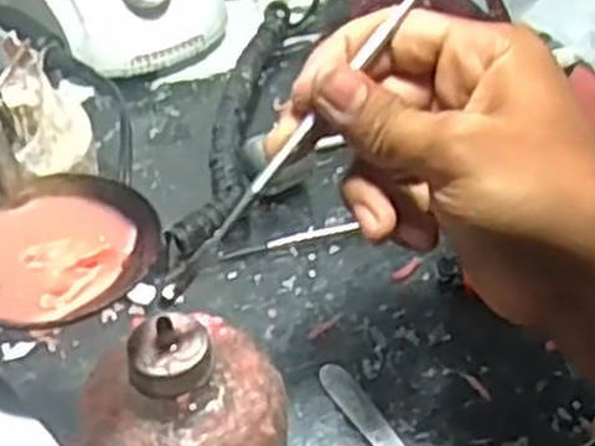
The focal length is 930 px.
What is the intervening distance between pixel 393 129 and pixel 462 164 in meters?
0.033

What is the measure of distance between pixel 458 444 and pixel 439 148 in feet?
0.471

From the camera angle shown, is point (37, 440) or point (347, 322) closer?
point (37, 440)

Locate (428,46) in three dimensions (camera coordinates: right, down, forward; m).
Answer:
(0.046, -0.062, 0.329)

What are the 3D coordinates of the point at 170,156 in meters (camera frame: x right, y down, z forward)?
(-0.067, -0.035, 0.505)

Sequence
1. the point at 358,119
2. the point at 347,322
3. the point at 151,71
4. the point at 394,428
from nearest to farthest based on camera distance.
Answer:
the point at 358,119 < the point at 394,428 < the point at 347,322 < the point at 151,71

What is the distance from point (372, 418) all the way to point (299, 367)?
4.2 centimetres

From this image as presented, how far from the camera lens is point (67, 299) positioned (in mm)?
309

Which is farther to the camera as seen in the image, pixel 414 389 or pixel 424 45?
pixel 414 389

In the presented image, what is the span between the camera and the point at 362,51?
0.328 m

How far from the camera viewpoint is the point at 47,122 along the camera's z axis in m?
0.409

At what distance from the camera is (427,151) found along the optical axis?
30.1cm

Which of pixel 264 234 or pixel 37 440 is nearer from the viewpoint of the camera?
pixel 37 440

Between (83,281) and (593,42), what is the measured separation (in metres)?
0.370

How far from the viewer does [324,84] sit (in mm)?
315

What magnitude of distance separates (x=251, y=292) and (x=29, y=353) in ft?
0.325

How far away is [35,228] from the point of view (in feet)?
1.088

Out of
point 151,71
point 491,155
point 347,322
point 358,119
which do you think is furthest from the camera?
point 151,71

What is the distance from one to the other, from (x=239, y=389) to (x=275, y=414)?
1.7 centimetres

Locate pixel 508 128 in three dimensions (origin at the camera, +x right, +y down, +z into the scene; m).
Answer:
(0.067, -0.030, 0.292)

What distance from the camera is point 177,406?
13.00 inches

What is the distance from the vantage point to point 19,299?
0.309m

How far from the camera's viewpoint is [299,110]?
12.84 inches
